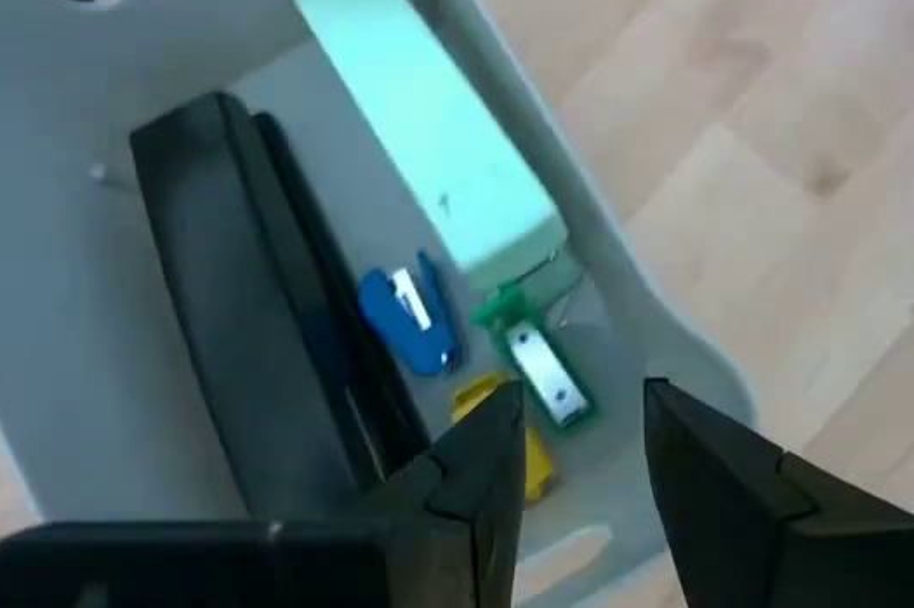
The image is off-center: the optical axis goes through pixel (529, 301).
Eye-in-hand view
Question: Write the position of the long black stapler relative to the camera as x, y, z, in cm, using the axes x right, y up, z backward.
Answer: -6.7, -0.7, -13.8

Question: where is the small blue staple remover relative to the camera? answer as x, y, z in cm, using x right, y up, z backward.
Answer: -3.8, -0.5, -17.5

